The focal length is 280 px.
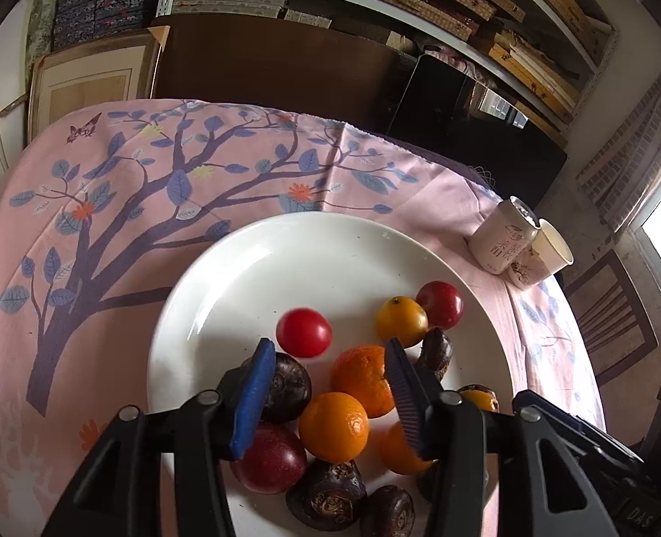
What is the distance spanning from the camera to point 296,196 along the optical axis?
10.93 inches

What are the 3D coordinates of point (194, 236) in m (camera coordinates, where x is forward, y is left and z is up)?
(0.208, 0.112, 0.027)

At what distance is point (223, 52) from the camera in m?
0.670

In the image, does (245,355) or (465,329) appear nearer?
(245,355)

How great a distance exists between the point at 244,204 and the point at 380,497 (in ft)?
0.830

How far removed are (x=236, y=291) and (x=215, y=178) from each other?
14.9cm

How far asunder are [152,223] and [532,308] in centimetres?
44.6

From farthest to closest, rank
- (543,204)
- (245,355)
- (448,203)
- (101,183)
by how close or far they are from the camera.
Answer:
(543,204) → (448,203) → (101,183) → (245,355)

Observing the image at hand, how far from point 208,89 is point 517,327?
106.3 cm

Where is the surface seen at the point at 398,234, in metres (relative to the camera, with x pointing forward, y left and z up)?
(0.240, -0.060, 0.031)

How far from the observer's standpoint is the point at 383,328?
0.605ft

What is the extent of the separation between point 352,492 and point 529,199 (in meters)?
1.536

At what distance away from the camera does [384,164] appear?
1.234 ft

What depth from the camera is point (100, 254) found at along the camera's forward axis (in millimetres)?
166

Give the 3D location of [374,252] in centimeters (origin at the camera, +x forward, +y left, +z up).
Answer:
(24.0, -3.8, 1.4)

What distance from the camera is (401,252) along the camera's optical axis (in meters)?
0.241

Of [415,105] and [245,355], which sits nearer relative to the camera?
[245,355]

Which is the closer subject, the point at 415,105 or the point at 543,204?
the point at 415,105

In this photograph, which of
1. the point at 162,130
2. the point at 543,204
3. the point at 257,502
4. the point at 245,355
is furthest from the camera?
the point at 543,204

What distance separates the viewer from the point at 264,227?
0.630 feet

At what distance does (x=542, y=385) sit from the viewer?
0.226 m

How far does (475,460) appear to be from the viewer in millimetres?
48

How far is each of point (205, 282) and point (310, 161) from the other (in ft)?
0.718
